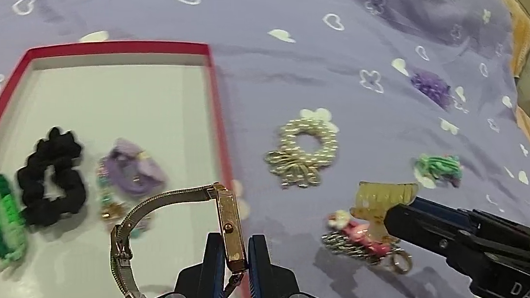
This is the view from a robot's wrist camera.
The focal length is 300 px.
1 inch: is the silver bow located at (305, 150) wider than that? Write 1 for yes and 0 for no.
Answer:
1
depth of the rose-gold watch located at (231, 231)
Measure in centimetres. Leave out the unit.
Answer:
11.6
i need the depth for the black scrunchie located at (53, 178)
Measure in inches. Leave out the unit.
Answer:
8.0
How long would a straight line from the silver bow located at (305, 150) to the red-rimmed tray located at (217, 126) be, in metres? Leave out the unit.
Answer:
0.089
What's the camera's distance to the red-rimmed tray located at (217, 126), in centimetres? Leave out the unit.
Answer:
25.4
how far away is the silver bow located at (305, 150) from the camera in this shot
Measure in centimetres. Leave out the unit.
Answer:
28.2
